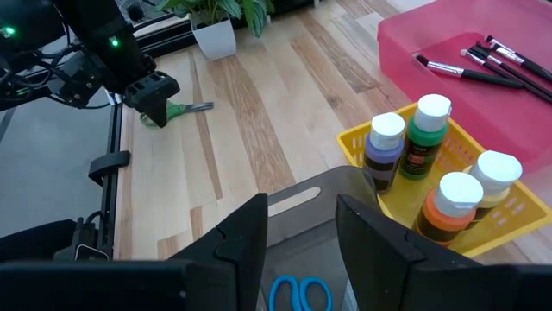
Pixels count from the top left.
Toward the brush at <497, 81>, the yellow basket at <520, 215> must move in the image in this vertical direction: up.
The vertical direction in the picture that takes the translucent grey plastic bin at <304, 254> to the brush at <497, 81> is up.
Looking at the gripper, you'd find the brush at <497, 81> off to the right in this shot.
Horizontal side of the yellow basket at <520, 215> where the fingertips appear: left
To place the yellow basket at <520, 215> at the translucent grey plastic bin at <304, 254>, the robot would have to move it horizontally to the left in the image.
